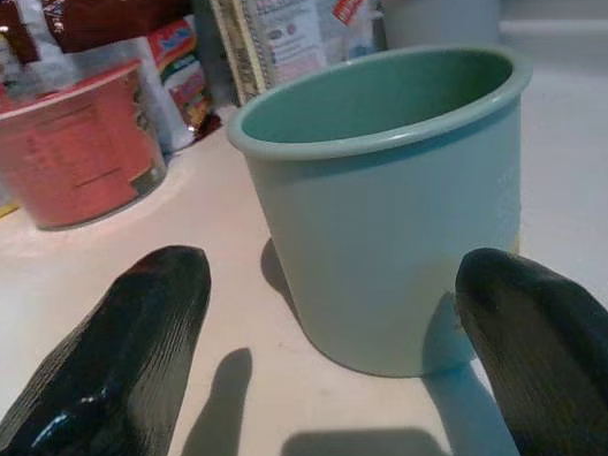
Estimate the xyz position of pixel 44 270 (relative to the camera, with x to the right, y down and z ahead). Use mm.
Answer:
(-154, 25, 272)

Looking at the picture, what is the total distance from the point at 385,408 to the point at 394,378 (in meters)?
0.011

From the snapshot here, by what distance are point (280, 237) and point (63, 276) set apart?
0.180 meters

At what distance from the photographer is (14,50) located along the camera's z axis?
1.205 ft

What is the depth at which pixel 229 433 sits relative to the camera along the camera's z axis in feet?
0.467

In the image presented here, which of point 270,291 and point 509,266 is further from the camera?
point 270,291

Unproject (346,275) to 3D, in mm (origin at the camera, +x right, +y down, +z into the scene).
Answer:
(12, 13, 129)

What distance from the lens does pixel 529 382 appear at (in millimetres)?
77

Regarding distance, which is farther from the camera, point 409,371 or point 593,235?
point 593,235

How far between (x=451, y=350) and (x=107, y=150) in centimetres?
25.4

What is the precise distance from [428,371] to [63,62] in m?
0.374

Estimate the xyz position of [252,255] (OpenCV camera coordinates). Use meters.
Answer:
(-0.025, 0.013, 0.227)

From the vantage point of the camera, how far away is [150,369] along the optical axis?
68 millimetres

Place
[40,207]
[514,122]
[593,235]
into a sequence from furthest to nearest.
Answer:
[40,207] > [593,235] > [514,122]

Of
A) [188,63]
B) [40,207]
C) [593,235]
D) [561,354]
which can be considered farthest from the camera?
[188,63]

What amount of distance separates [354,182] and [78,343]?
0.070 metres

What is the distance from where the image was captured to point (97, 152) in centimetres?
29.8

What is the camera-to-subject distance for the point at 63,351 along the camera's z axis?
0.065 metres

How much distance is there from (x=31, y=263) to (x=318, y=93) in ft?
0.723

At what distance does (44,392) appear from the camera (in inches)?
2.33

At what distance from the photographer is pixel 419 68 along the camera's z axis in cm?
15.9

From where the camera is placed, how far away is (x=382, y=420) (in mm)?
133

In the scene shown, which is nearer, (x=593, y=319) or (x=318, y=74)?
(x=593, y=319)
